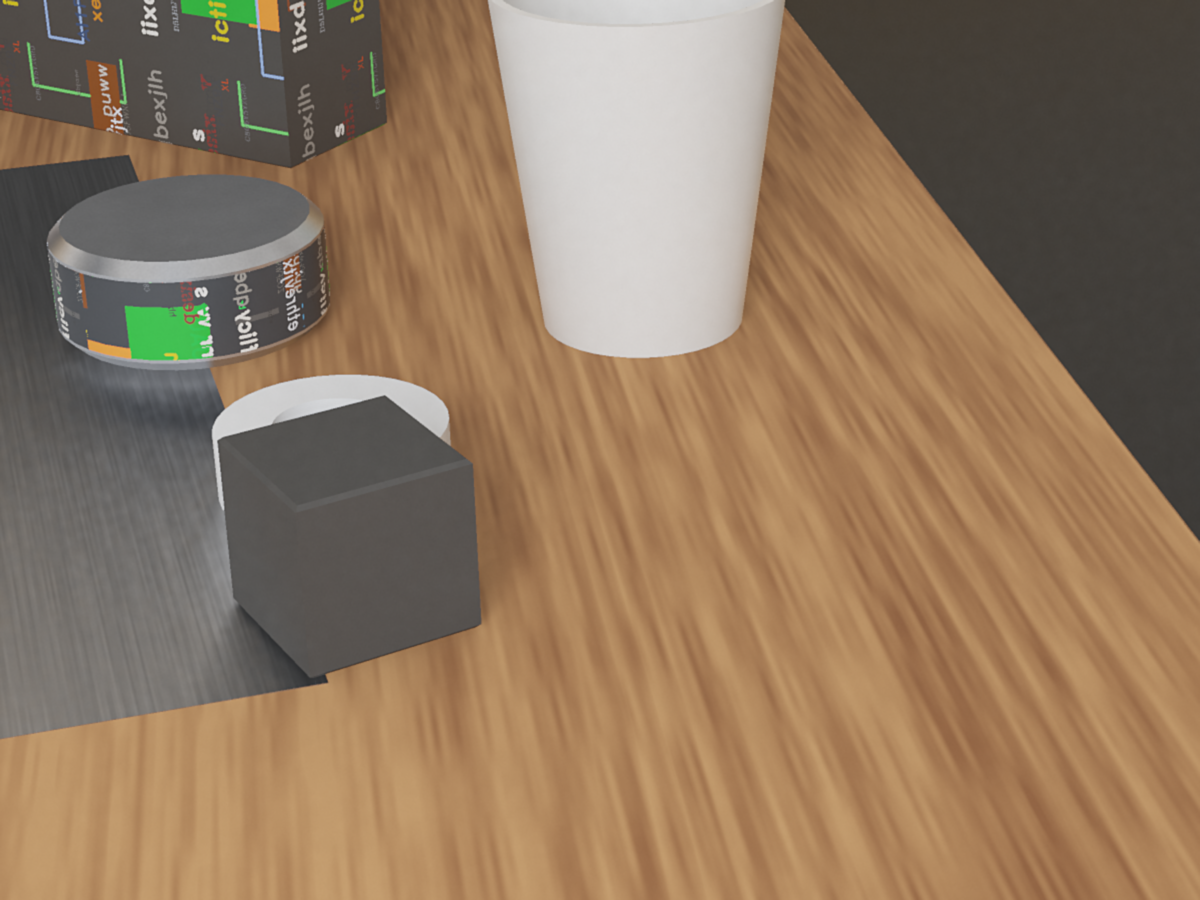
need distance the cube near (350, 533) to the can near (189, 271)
roughly 18.6 centimeters
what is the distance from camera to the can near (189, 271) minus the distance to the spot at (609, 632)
roughly 13.2 centimeters
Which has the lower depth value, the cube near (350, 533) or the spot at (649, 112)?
the cube near (350, 533)
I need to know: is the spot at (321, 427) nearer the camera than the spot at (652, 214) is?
yes
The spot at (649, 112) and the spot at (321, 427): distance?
roughly 15.9 centimeters
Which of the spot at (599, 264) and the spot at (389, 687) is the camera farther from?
the spot at (599, 264)
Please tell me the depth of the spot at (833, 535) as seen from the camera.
roughly 63.8 centimeters
